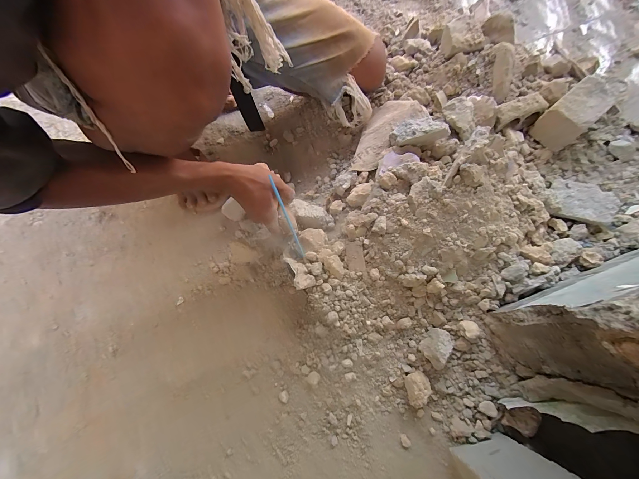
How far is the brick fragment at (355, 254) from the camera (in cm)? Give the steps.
Edge pixels: (352, 241), (357, 272)
Physical span ≈ 4.9 cm
Apparent span = √((357 − 352)² + (272 − 241)²) = 31 px
Focal length ≈ 270 px
Distance from the camera = focal length × physical span / apparent span = 270 × 4.9 / 31 = 42.7 cm
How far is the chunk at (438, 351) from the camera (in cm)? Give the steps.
Edge pixels: (448, 332), (427, 360)
Physical span ≈ 5.4 cm
Apparent span = √((448 − 427)² + (360 − 332)²) = 35 px
Distance from the camera = focal length × physical span / apparent span = 270 × 5.4 / 35 = 41.7 cm
